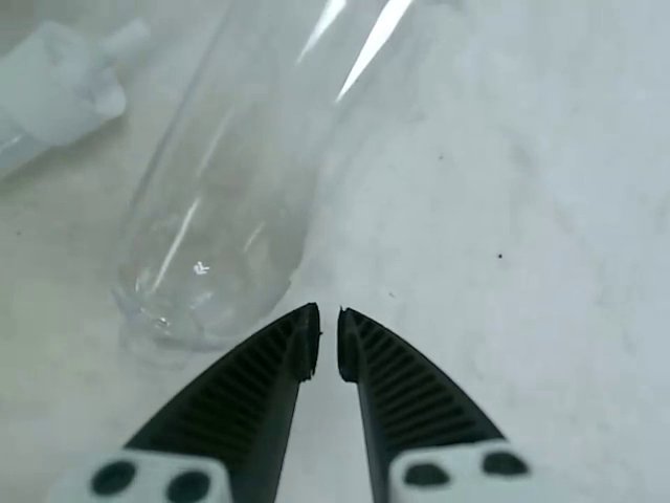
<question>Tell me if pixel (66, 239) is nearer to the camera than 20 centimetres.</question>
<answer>yes</answer>
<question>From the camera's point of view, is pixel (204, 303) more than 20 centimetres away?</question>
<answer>no</answer>
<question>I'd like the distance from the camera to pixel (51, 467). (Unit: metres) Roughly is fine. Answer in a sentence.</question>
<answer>In this image, the depth of pixel (51, 467) is roughly 0.18 metres.</answer>
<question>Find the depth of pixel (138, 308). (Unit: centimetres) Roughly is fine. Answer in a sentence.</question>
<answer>Along the camera's viewing axis, pixel (138, 308) is 15 centimetres out.</answer>
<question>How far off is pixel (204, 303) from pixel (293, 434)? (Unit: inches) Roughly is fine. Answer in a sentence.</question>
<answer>The distance separating pixel (293, 434) and pixel (204, 303) is roughly 2 inches.</answer>
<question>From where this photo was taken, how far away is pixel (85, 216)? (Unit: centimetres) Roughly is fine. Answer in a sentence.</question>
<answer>The z-distance from the camera to pixel (85, 216) is 14 centimetres.</answer>
